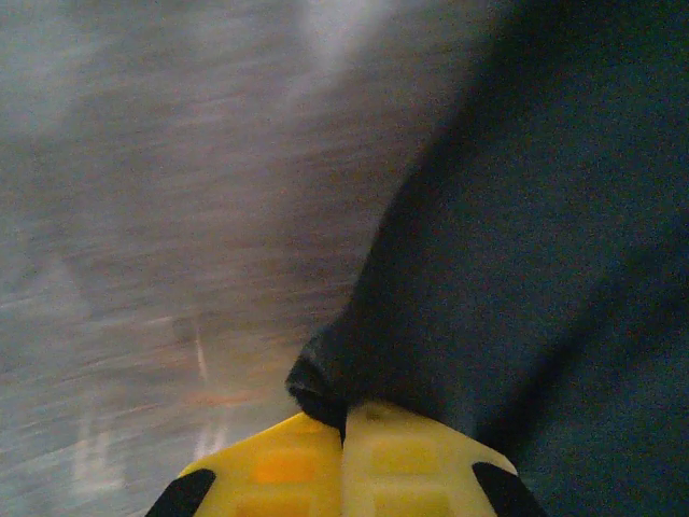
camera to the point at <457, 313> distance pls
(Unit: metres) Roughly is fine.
0.09 metres.
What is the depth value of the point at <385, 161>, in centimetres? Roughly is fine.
7 centimetres.
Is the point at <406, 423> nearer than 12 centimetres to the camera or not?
Yep.
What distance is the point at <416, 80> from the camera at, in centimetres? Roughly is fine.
7 centimetres.
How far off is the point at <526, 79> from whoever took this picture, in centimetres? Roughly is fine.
7 centimetres.
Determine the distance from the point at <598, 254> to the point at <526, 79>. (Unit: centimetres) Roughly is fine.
5 centimetres.
